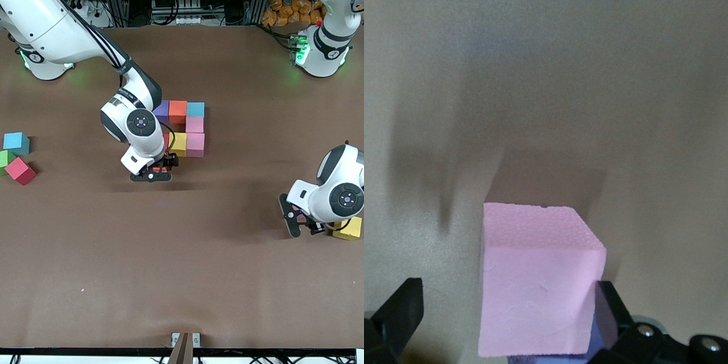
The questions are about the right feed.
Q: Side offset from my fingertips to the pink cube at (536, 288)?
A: right 15 millimeters
